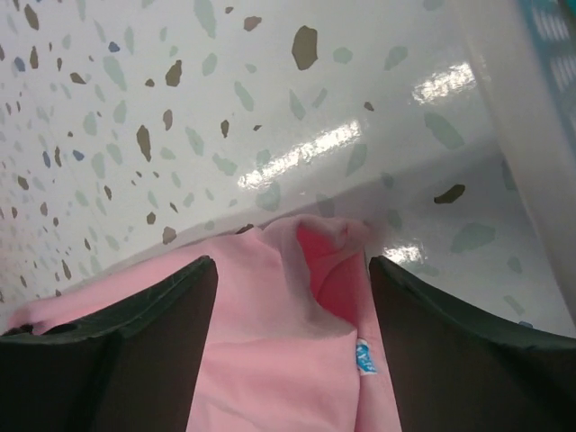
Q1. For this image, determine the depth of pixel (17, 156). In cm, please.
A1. Around 35.6cm.

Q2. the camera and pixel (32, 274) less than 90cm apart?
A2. yep

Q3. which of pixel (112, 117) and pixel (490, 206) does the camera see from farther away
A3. Looks like pixel (112, 117).

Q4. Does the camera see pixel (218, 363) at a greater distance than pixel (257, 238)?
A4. yep

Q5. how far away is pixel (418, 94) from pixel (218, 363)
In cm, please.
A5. About 22.9cm, straight-line.

